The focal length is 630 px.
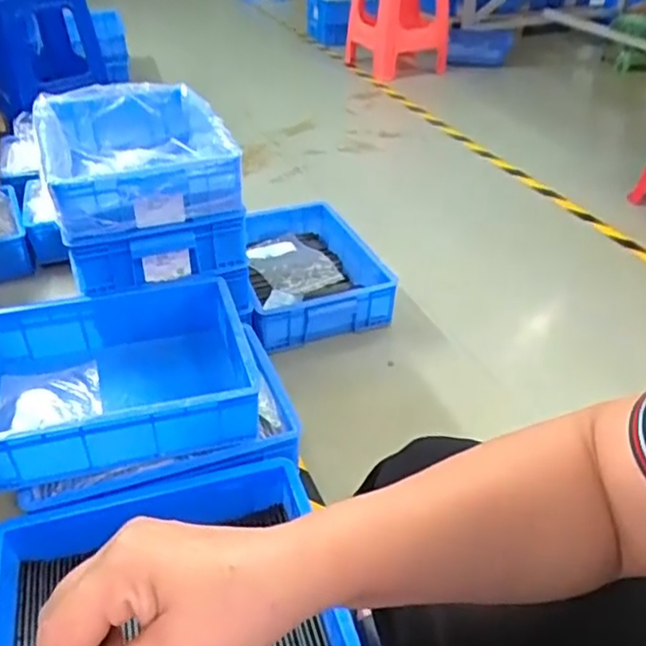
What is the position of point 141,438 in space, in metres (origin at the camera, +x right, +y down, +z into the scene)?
(-0.257, 0.163, 0.877)

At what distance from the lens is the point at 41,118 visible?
1217 millimetres

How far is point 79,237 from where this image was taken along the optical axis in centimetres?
103.1

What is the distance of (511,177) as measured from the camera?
7.516 ft

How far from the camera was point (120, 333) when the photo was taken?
3.689ft

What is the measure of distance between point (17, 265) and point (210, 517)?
976 mm

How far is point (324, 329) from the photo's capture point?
4.423 feet

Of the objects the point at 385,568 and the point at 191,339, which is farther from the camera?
the point at 191,339

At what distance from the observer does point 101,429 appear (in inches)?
32.90

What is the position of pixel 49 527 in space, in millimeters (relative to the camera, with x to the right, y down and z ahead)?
(-375, 281, 844)

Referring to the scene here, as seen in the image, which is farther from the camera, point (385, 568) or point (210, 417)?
point (210, 417)

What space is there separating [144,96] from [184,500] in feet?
3.025

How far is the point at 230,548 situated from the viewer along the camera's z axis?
0.266 metres

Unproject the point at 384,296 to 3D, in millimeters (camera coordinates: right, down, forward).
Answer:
(132, -57, 1342)

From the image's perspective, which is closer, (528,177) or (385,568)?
(385,568)

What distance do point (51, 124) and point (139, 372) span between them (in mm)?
520

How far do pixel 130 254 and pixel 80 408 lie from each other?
27.6 centimetres

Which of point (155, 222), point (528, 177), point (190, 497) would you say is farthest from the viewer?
point (528, 177)

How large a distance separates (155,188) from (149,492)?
475 mm

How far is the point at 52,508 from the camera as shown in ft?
2.805

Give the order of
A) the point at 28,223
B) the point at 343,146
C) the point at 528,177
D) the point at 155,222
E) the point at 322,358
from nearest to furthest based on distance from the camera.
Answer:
1. the point at 155,222
2. the point at 322,358
3. the point at 28,223
4. the point at 528,177
5. the point at 343,146

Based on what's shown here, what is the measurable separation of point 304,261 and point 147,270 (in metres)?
0.485

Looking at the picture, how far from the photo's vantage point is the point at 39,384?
103.1 centimetres
